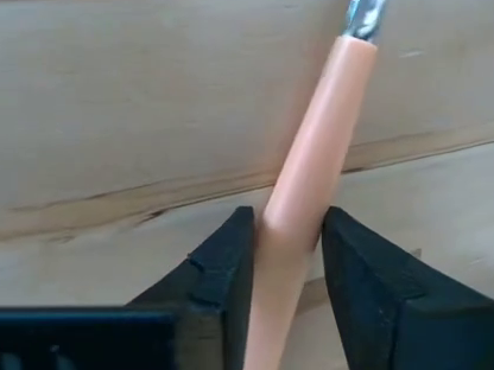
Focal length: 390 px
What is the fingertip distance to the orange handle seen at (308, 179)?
roughly 0.019 m

